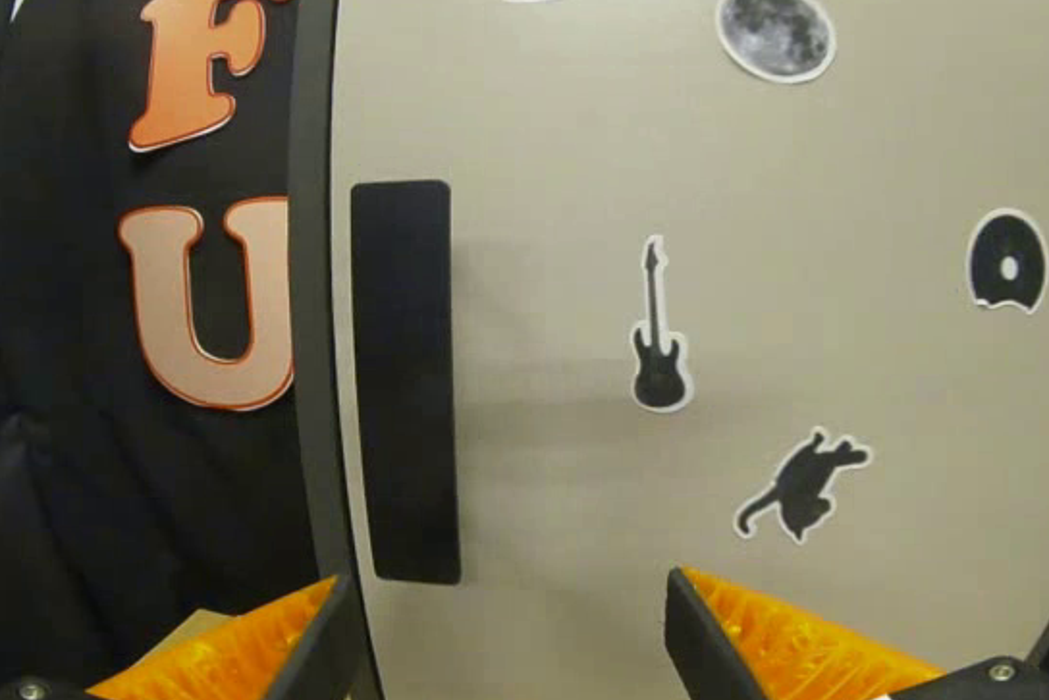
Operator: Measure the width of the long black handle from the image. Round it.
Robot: 3 cm
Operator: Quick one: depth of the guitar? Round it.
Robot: 20 cm
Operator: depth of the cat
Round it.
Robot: 20 cm
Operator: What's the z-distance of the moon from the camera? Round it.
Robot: 18 cm
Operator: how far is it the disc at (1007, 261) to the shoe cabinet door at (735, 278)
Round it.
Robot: 11 cm
